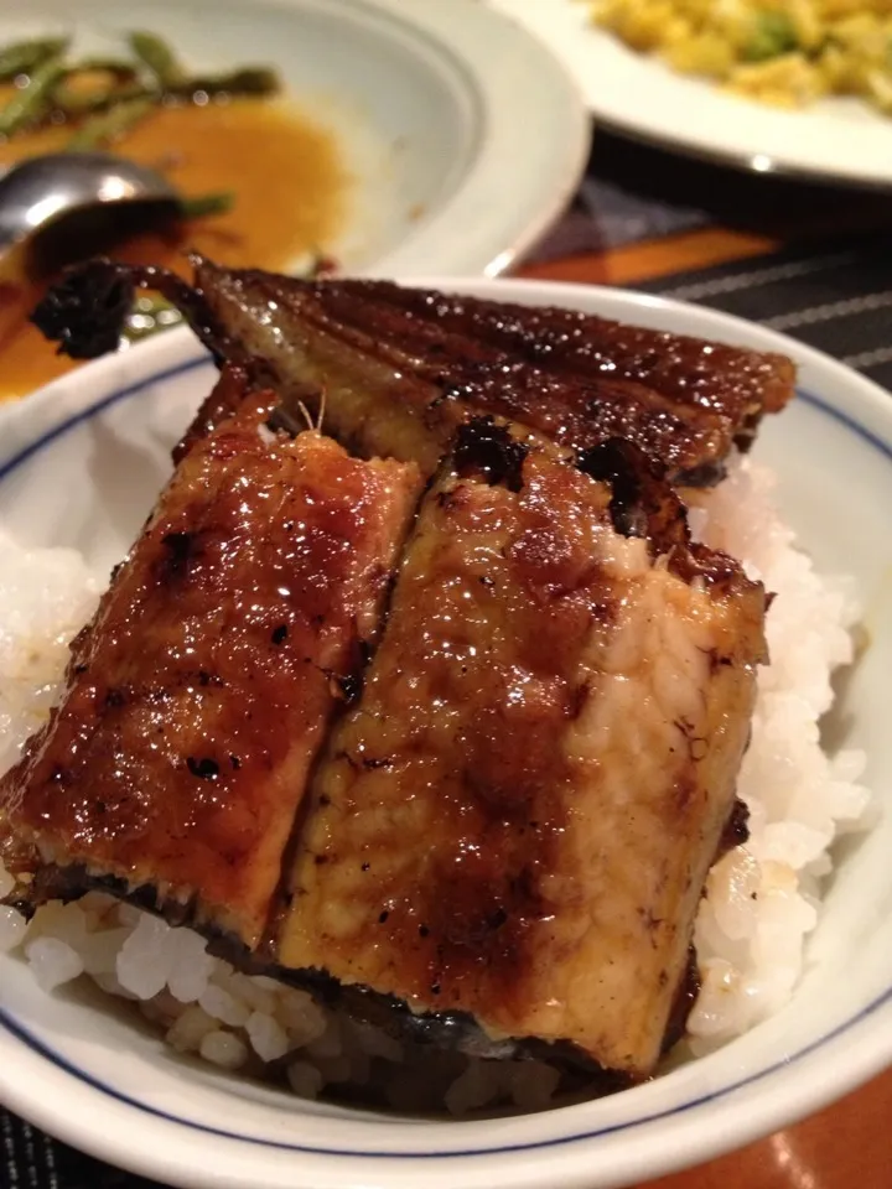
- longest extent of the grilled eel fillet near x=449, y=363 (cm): 9.4
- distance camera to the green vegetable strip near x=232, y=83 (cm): 41.6
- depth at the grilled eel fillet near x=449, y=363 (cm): 22.2
